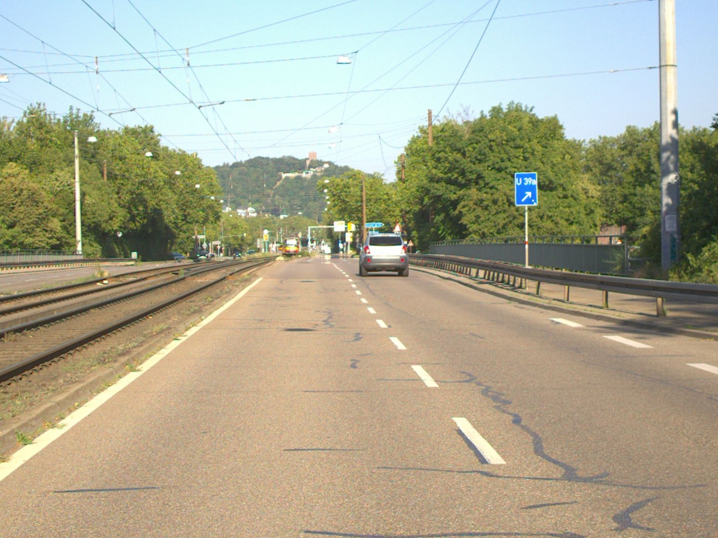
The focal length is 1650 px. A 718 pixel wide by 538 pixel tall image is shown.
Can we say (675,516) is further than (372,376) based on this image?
No

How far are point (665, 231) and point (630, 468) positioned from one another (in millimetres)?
35133

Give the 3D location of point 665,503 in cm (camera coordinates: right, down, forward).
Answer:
(180, 136, 969)

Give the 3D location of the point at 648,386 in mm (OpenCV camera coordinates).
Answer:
(3046, 1226, 17404)

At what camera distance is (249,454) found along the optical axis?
1171cm

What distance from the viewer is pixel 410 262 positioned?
6283 cm

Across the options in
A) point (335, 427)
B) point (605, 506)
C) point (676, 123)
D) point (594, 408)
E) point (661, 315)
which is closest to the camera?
point (605, 506)

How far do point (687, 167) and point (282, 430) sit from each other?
3294 cm

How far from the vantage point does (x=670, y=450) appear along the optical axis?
12.2 meters

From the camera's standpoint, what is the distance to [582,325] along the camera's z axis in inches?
1151

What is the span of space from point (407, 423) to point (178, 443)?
7.46ft

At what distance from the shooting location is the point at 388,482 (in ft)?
34.8

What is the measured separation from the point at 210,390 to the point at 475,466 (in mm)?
5991

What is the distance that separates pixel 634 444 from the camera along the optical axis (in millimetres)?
12564

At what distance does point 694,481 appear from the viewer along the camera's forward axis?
34.7 ft

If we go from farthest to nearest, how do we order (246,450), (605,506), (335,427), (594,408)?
(594,408) > (335,427) > (246,450) > (605,506)

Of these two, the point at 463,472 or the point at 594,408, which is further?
the point at 594,408

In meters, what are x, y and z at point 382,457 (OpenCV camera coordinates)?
(0.17, 1.33, 11.71)

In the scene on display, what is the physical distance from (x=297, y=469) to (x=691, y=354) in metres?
12.0

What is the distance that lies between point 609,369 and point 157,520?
1146 centimetres

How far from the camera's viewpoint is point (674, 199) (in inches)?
1765

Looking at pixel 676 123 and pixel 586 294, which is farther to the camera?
pixel 676 123

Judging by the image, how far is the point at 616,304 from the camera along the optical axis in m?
33.8
